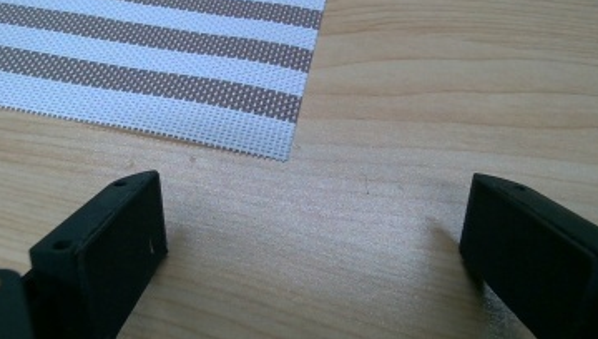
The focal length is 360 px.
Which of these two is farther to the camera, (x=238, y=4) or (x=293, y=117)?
(x=238, y=4)

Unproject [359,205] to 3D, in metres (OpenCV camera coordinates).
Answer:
(0.018, 0.010, 0.107)

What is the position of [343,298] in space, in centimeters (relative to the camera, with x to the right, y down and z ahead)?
(1.1, 3.3, 9.5)

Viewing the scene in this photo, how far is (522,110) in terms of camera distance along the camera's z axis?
0.127 m

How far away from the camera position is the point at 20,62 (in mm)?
127

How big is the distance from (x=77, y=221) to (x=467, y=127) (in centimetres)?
11.5

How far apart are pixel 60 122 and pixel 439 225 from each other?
0.124 meters

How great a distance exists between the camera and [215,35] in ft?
0.449

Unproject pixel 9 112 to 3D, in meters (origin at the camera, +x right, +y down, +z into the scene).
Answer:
(-0.098, -0.019, 0.117)

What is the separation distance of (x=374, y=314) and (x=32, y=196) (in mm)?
103

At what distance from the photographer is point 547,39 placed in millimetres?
144

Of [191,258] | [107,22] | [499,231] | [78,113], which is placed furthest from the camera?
[107,22]

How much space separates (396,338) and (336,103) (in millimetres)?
73

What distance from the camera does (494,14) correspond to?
0.150 meters

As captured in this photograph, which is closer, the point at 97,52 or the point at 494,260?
the point at 494,260

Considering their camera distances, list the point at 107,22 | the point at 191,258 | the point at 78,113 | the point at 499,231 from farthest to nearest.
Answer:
the point at 107,22 > the point at 78,113 > the point at 191,258 > the point at 499,231

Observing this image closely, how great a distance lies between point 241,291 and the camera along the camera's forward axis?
94mm

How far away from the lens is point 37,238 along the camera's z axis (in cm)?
9.8

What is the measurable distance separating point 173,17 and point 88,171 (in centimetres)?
7.2

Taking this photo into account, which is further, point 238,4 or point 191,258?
point 238,4

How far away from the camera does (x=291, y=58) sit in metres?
0.133

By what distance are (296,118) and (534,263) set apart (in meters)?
0.076

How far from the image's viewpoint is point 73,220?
62 millimetres
